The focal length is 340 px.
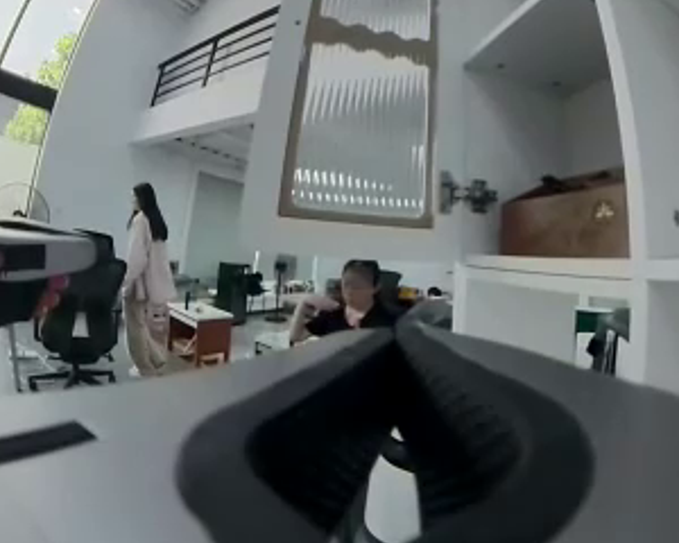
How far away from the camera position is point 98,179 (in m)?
4.22

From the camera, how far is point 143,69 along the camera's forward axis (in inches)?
161.66

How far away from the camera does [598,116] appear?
16.45 inches

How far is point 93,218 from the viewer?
4316 millimetres

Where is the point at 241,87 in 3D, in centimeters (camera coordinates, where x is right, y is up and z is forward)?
(-103.7, 173.5, 300.4)

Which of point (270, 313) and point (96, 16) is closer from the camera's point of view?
point (96, 16)

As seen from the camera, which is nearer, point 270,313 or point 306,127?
point 306,127

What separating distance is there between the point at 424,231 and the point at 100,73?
5310mm

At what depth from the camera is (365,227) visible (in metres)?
0.44

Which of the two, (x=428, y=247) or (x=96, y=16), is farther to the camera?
(x=96, y=16)

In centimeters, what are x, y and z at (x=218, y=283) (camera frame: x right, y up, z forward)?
(-199.4, -25.7, 580.0)

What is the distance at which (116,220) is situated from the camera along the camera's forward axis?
15.016 feet

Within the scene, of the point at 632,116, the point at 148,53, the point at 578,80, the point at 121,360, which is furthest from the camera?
the point at 148,53

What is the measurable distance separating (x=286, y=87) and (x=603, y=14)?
382mm

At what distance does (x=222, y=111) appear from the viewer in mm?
3190

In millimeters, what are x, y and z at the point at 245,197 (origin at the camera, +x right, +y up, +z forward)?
(-116, 85, 411)

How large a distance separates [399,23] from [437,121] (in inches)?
6.75

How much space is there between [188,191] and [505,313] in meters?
5.76

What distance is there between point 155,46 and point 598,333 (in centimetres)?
589.2

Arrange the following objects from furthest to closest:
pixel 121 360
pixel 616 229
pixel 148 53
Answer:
pixel 148 53 → pixel 121 360 → pixel 616 229

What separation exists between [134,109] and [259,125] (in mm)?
5200

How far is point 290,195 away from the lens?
1.385 feet

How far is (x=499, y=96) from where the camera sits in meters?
0.46
